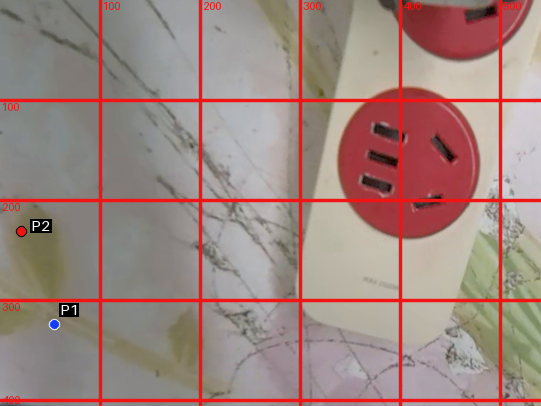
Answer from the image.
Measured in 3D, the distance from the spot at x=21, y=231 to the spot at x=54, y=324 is 1.2 inches.
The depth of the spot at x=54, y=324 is 8.0 inches.
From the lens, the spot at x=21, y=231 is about 7.8 inches away.
